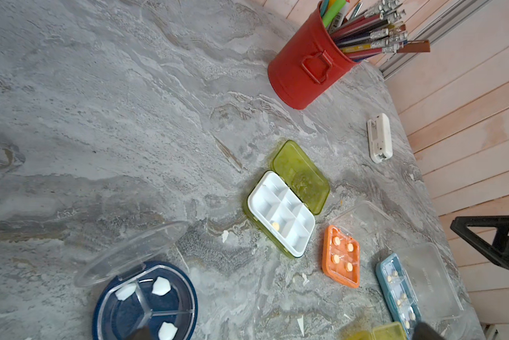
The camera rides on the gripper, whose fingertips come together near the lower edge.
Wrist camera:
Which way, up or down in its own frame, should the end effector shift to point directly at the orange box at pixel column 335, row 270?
down

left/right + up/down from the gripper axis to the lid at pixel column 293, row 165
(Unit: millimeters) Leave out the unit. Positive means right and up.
[19, -59]

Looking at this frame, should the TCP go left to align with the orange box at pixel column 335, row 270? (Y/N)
N.

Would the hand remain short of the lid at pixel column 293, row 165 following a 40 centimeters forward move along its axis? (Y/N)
N.

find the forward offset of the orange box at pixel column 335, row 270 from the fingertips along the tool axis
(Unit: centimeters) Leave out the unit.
20.6

